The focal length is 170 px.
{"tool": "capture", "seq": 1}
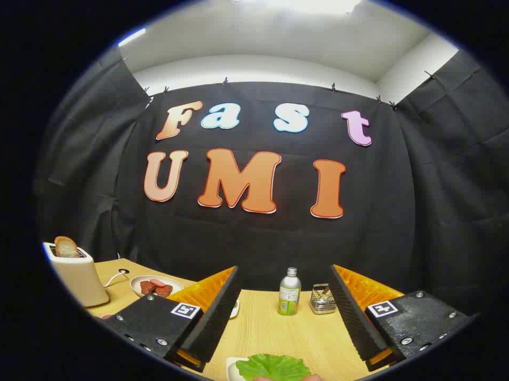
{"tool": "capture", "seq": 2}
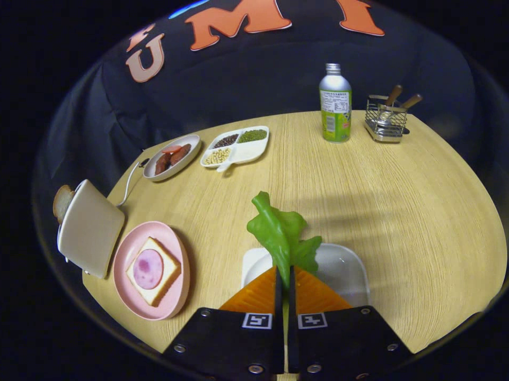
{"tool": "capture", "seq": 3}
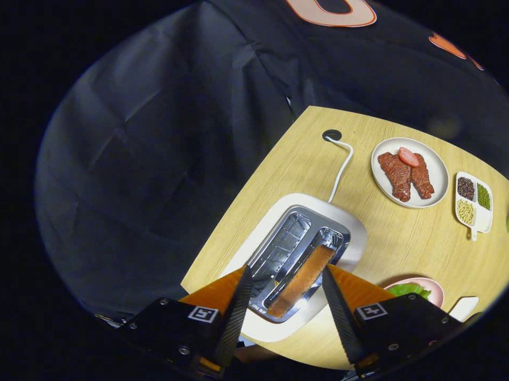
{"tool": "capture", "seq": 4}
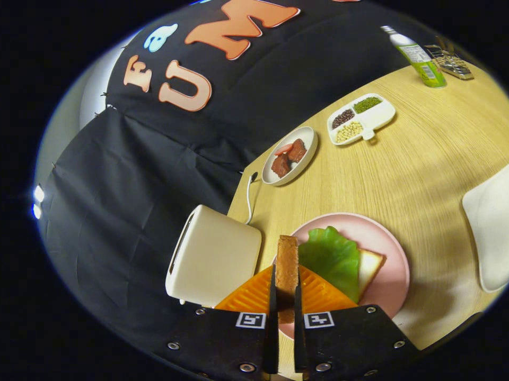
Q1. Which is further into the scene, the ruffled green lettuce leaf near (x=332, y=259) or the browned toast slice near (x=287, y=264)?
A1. The ruffled green lettuce leaf is farther.

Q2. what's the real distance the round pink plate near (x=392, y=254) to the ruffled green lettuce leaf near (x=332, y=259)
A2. That's roughly 68 mm.

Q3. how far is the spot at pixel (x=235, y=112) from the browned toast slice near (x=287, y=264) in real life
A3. I get 794 mm.

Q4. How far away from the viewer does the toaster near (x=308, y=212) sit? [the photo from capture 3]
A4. 186 mm, roughly.

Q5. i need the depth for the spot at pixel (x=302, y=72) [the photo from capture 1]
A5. Approximately 1124 mm.

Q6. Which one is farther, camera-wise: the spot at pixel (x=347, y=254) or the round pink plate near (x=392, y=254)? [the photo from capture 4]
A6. My answer is the spot at pixel (x=347, y=254).

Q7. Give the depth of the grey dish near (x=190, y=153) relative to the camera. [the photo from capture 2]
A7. Maybe 413 mm.

